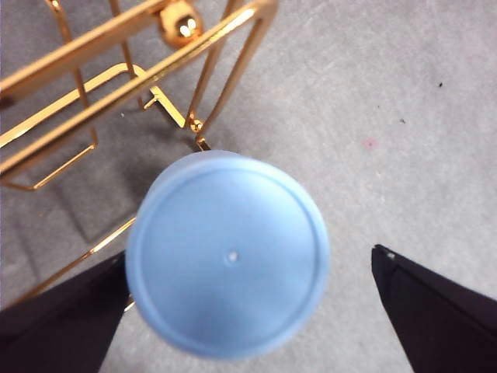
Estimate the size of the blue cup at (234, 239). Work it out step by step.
Actual span ≈ 5.3 cm
Endpoints: (192, 353), (263, 163)
Span in the image = √((263 − 192)² + (353 − 163)²) = 203 px
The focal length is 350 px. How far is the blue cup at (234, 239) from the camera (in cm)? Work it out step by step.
Depth = focal length × actual span / span in the image = 350 × 5.3 / 203 = 9.1 cm
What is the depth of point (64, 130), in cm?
8.5
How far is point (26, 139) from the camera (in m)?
0.23
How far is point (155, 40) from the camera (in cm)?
25.0
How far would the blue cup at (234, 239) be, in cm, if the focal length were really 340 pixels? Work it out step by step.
Depth = focal length × actual span / span in the image = 340 × 5.3 / 203 = 8.9 cm
